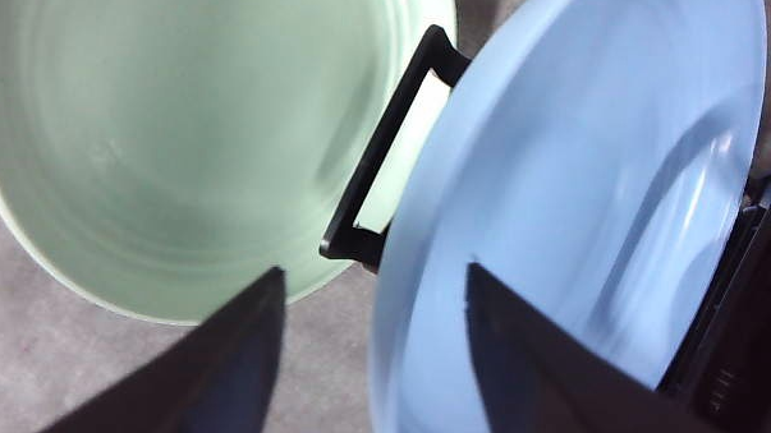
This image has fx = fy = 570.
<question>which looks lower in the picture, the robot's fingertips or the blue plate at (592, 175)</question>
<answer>the robot's fingertips</answer>
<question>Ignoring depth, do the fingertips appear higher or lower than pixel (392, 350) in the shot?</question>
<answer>higher</answer>
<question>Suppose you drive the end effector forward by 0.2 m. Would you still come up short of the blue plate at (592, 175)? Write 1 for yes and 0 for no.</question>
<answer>0</answer>
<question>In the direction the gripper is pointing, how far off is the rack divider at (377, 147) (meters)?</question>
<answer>0.111 m</answer>
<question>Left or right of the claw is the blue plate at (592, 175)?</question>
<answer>right</answer>
